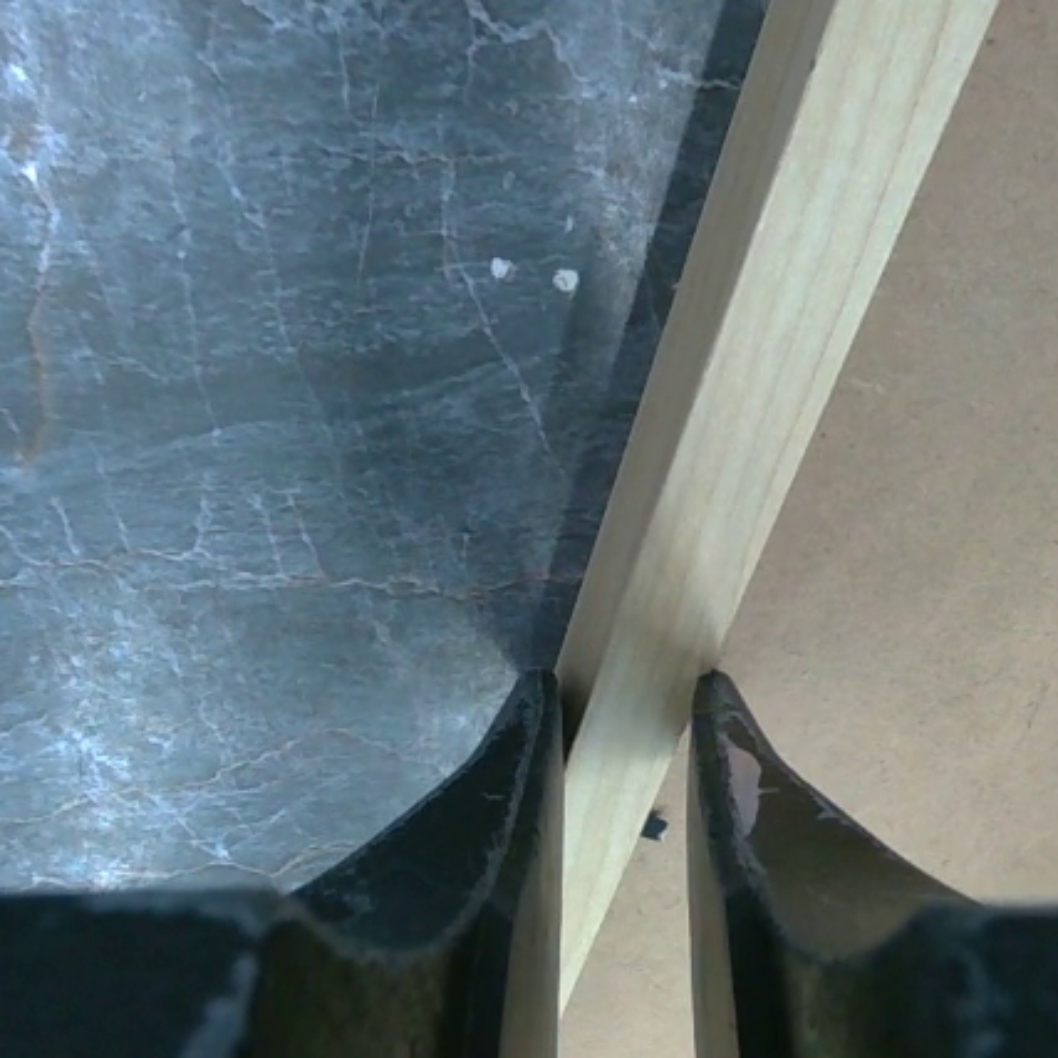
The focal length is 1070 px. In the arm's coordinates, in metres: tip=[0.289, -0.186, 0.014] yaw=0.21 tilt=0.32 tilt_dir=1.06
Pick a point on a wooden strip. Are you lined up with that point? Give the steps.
Wooden strip: at (868, 40)
Going straight down, the gripper lands at: (628, 697)
Gap right in the image ≈ 0.022 m
Gap up in the image ≈ 0.084 m
Image right, in the arm's axes = (cos(yaw), sin(yaw)) = (cos(0.21), sin(0.21)) = (0.978, 0.208)
Image up, in the arm's axes = (-sin(yaw), cos(yaw)) = (-0.208, 0.978)
Move = gap right × image right + gap up × image up = 0.022 × (0.978, 0.208) + 0.084 × (-0.208, 0.978) = (0.004, 0.087) m
Goal = tip + move = (0.289, -0.186) + (0.004, 0.087) = (0.293, -0.099) m
Distance to move = √(0.004² + 0.087²) = 0.087 m
Lined up (within 0.02 m)? 0.087 ≥ 0.02, so no
